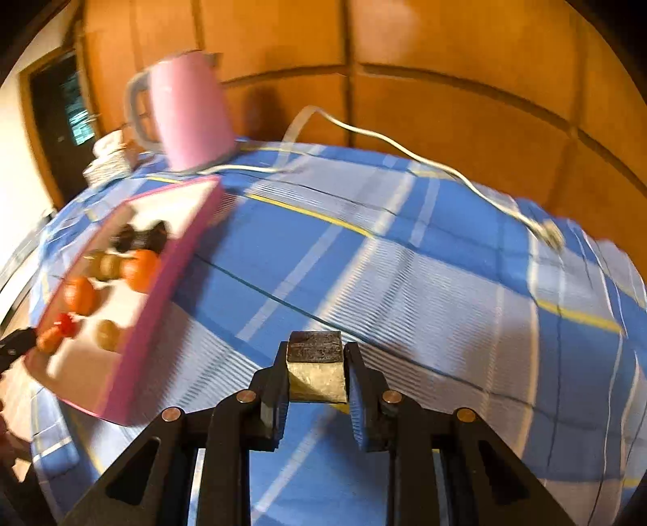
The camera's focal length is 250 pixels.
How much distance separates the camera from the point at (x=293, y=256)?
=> In camera coordinates, the point at (x=293, y=256) has a depth of 225mm.
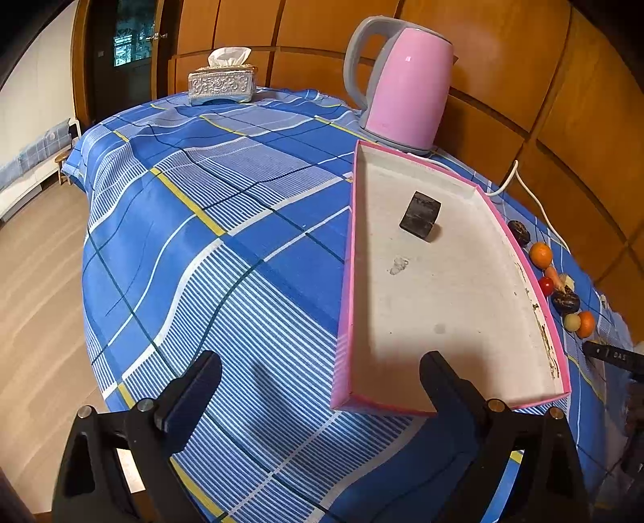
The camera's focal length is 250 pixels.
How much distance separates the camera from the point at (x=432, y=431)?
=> In camera coordinates, the point at (x=432, y=431) has a depth of 113mm.
